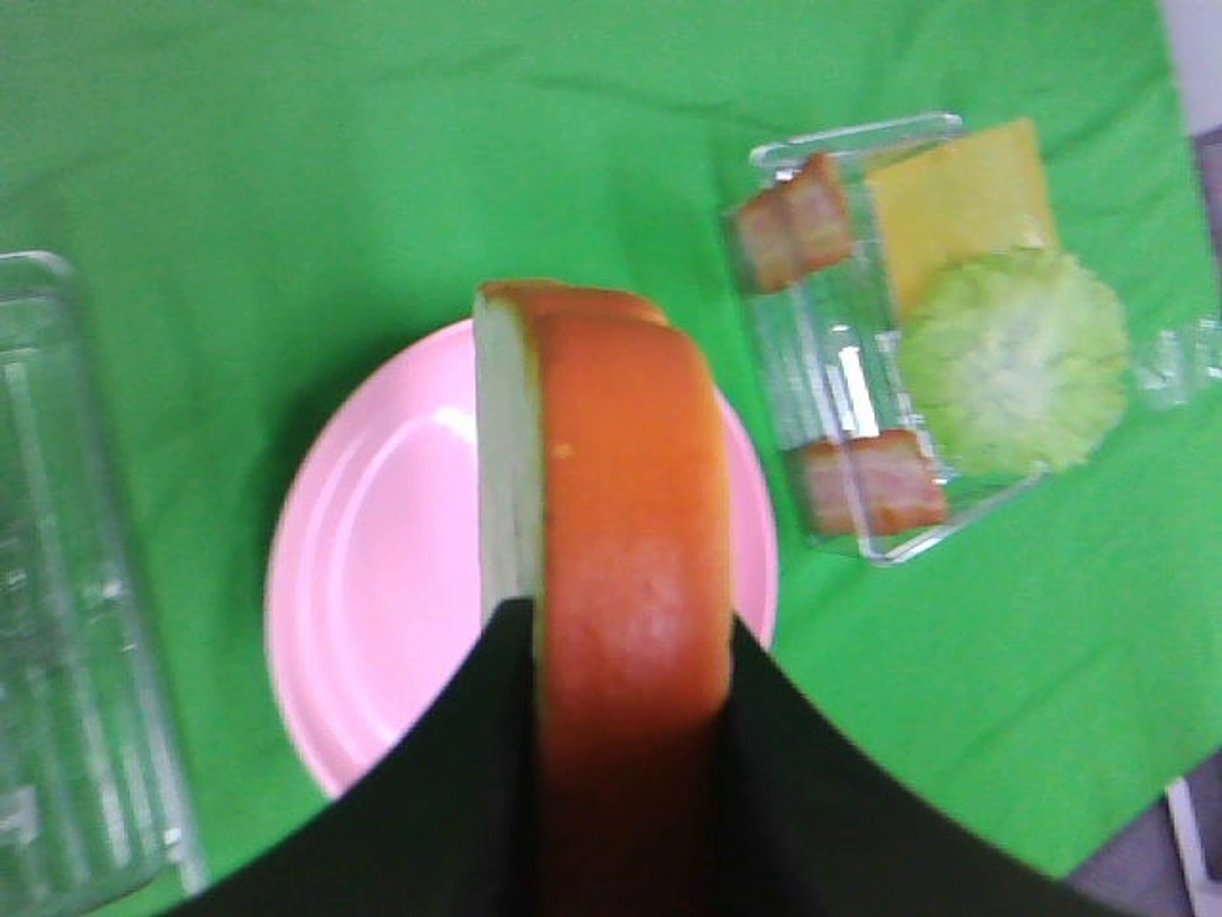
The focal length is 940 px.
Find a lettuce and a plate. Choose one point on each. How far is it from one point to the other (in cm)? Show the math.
Lettuce: at (1016, 339), depth ≈ 47.5 cm
Plate: at (375, 549), depth ≈ 33.7 cm
Difference in the image plane ≈ 30.1 cm
Depth difference = 47.5 - 33.7 = 13.8 cm
Total distance = sqrt(difference in the image plane^2 + depth difference^2) = sqrt(30.1^2 + 13.8^2) = 33.1 cm
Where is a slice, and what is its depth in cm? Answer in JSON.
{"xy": [604, 497], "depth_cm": 8.5}
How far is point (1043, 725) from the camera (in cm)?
53.8
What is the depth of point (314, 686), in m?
0.314
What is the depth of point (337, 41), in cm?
36.8
